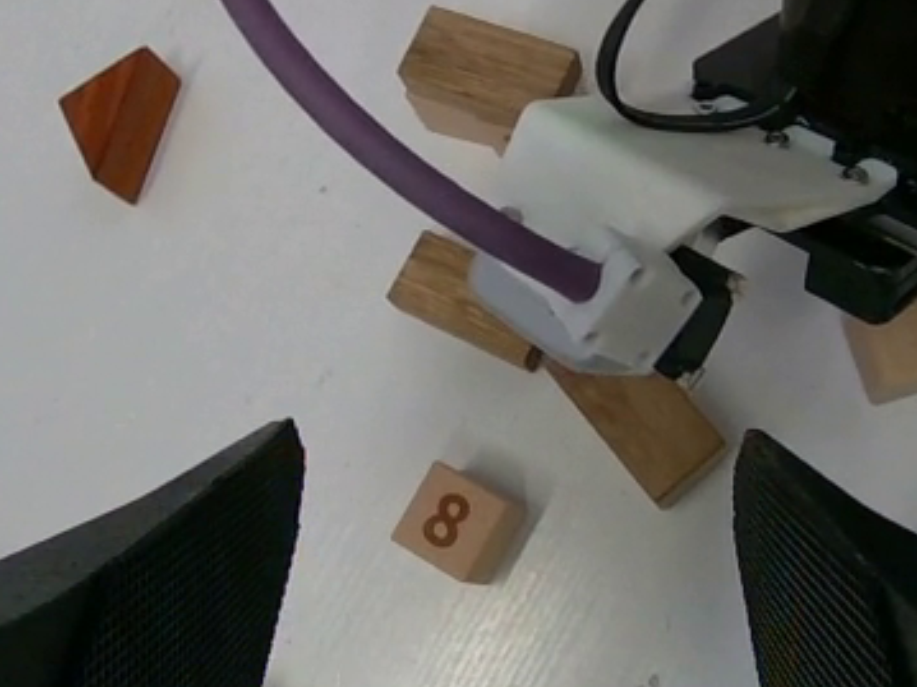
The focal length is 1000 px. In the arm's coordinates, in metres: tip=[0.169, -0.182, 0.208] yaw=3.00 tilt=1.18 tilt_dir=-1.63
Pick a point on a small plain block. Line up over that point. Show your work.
Small plain block: pixel (461, 527)
Going straight down, the gripper lands at: (643, 548)
Gap right in the image ~ -0.056 m
Gap up in the image ~ 0.004 m
Image right, in the arm's axes = (cos(yaw), sin(yaw)) = (cos(3.00), sin(3.00)) = (-0.990, 0.141)
Image up, in the arm's axes = (-sin(yaw), cos(yaw)) = (-0.141, -0.990)
Move = gap right * image right + gap up * image up = -0.056 * (-0.990, 0.141) + 0.004 * (-0.141, -0.990) = (0.055, -0.012) m
Target = tip + move = (0.169, -0.182) + (0.055, -0.012) = (0.224, -0.194) m
Length of the move = sqrt(0.055**2 + (-0.012)**2) = 0.056 m
Lined up already (within 0.02 m)? 0.056 >= 0.02, so no
